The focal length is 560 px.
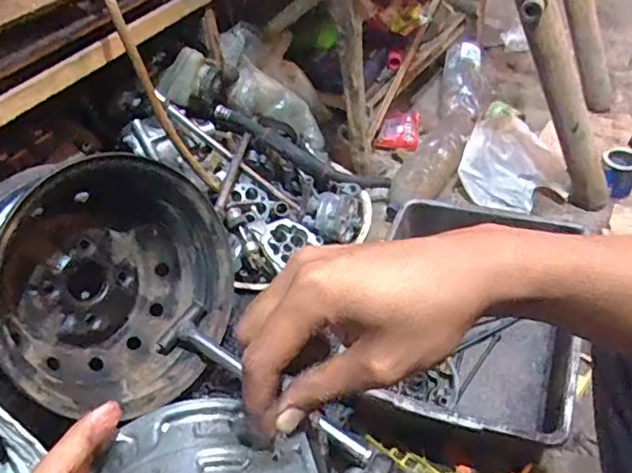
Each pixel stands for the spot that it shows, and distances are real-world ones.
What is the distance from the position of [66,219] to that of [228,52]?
43.2 cm

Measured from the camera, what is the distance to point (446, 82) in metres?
1.376

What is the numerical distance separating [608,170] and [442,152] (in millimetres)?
314

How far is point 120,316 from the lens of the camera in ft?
2.865

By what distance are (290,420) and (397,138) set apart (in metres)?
1.024

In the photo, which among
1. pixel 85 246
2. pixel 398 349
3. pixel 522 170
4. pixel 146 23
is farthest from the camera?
pixel 522 170

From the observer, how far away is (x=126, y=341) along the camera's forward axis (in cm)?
89.7

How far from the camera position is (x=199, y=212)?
864mm

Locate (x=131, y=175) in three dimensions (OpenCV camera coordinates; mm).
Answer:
(-267, -89, 814)

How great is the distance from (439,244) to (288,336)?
8.9 cm

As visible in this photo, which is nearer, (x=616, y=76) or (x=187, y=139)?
(x=187, y=139)

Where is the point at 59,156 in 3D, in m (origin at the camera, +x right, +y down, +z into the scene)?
(-0.464, -0.146, 1.025)

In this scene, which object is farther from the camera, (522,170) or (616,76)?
(616,76)

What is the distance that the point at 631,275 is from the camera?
0.280m

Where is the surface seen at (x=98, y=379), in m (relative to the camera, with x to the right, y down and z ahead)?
(-0.314, 0.207, 0.817)

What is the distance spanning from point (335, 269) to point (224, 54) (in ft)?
2.884

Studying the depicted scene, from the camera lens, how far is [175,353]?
0.862 metres

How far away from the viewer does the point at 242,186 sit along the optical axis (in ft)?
3.492

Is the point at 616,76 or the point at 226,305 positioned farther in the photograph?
the point at 616,76

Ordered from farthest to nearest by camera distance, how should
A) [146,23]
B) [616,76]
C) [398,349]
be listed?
[616,76] > [146,23] > [398,349]

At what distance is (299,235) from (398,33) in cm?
51.1

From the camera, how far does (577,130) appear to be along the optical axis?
1.016 metres

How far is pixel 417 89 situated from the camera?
4.551 ft
